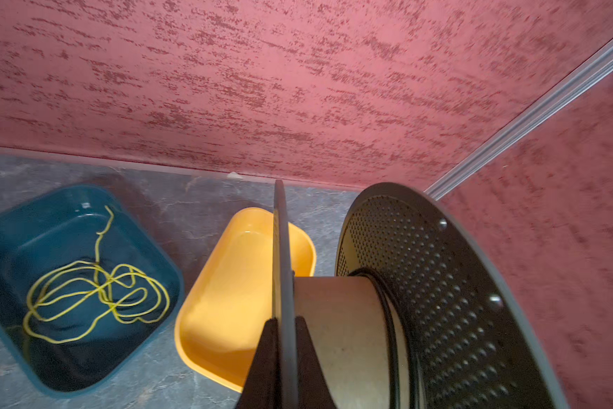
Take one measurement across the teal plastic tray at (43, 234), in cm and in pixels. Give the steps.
Actual size ~ 23.7 cm
Edge pixels: (9, 210), (130, 355)
Size in the image = sqrt((130 - 9)**2 + (355 - 210)**2) = 189 px
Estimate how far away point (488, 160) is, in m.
0.638
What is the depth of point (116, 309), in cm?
33.8
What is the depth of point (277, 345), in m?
0.079
